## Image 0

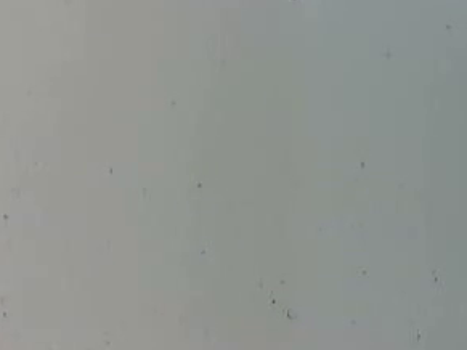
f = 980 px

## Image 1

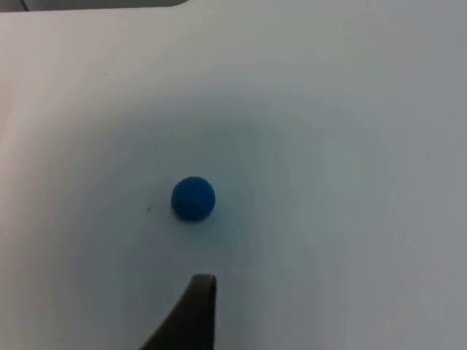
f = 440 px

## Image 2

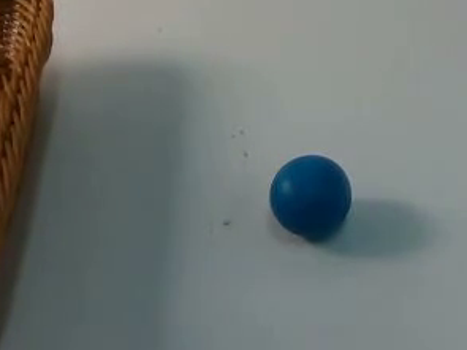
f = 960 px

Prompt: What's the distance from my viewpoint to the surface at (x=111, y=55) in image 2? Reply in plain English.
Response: The camera is separated from the surface at (x=111, y=55) in image 2 by 68.1 cm.

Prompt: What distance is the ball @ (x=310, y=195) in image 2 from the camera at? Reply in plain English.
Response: The scene depth at the ball @ (x=310, y=195) in image 2 is 50.5 cm.

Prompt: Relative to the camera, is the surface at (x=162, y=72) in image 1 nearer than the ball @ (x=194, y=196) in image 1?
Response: Nope

